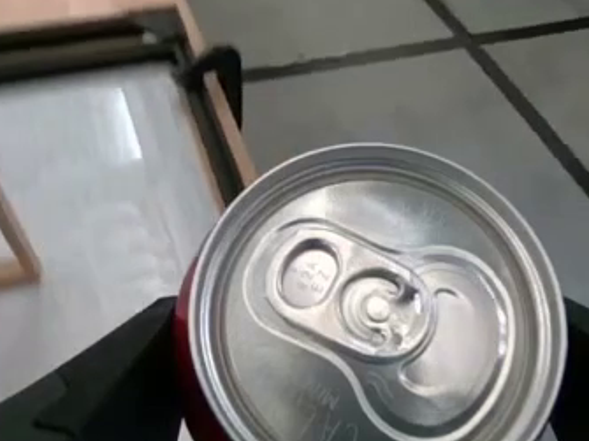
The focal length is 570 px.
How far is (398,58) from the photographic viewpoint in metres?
2.068

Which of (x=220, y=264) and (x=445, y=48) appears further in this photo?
(x=445, y=48)

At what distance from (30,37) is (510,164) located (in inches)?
60.27

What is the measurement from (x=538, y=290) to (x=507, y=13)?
260.4 centimetres

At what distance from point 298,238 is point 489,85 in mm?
2113

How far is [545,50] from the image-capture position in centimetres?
228.0

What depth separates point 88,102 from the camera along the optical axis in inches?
23.07

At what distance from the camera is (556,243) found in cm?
163.4

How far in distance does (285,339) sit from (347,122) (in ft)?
5.821

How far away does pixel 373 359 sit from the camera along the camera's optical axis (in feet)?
0.271

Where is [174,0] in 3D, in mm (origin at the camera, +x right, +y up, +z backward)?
(-137, 252, -665)

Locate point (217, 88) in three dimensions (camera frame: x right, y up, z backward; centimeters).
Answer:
(-7.9, 13.5, -59.3)

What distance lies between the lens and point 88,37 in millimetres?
618

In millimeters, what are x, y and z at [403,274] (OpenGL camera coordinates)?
(17, -8, -89)

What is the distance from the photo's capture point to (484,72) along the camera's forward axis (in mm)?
2072

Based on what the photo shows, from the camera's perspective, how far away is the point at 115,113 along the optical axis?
58.2 cm

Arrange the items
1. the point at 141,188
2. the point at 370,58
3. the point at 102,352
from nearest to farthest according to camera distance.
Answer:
the point at 102,352 → the point at 141,188 → the point at 370,58

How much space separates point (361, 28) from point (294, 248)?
217.8cm

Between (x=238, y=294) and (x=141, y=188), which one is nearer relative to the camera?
(x=238, y=294)

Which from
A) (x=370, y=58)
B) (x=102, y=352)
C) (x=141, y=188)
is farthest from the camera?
(x=370, y=58)

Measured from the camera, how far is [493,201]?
0.313 feet

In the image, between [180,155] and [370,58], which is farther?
[370,58]
